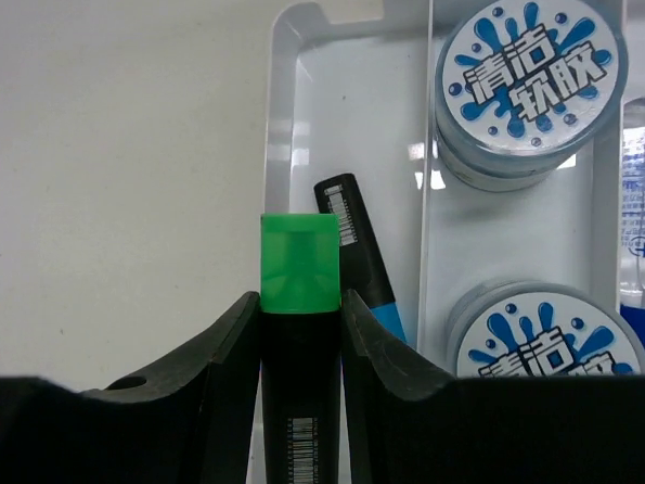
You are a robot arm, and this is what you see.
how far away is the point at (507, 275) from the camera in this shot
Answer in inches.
8.6
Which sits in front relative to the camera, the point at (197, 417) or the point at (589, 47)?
point at (197, 417)
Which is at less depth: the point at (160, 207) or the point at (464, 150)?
point at (464, 150)
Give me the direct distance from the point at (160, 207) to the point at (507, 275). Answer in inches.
8.3
